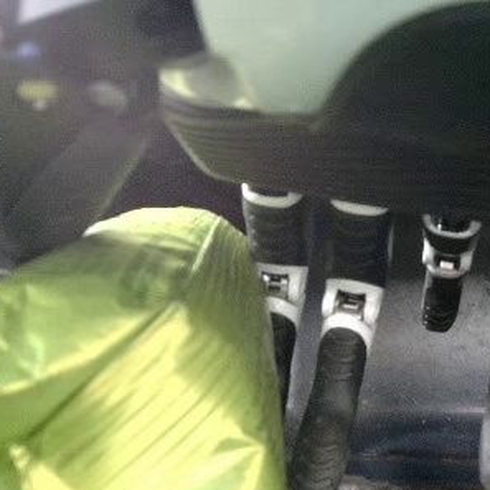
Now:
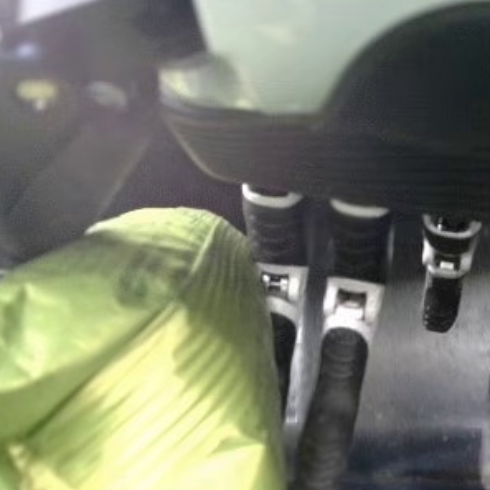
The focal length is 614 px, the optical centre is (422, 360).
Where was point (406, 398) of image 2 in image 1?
[389, 385]
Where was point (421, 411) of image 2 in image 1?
[402, 397]
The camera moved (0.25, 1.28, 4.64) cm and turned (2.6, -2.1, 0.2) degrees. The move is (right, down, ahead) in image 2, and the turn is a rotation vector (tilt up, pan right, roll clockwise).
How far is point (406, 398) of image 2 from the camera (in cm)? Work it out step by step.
Match in image 1: (389, 385)
Lens distortion: small
Without the rotation = (389, 385) rotated by (-2.6, 2.1, -0.2) degrees = (412, 413)
Disparity in y = 413 - 398 = 15 px
Pixels from centre = 413 - 360 = 53 px
Depth = (focal length · move down - pixels from centre · move ahead) / disparity = (614 · 1.28 - 53 · 4.64) / 15 = (785.92 - 245.92) / 15 = 540 / 15 = 36.0 cm
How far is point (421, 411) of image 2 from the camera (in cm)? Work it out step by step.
Match in image 1: (402, 397)
Lens distortion: small
Without the rotation = (402, 397) rotated by (-2.6, 2.1, -0.2) degrees = (425, 425)
Disparity in y = 425 - 411 = 14 px
Pixels from centre = 425 - 360 = 65 px
Depth = (focal length · move down - pixels from centre · move ahead) / disparity = (614 · 1.28 - 65 · 4.64) / 14 = (785.92 - 301.6) / 14 = 484.32 / 14 = 34.6 cm
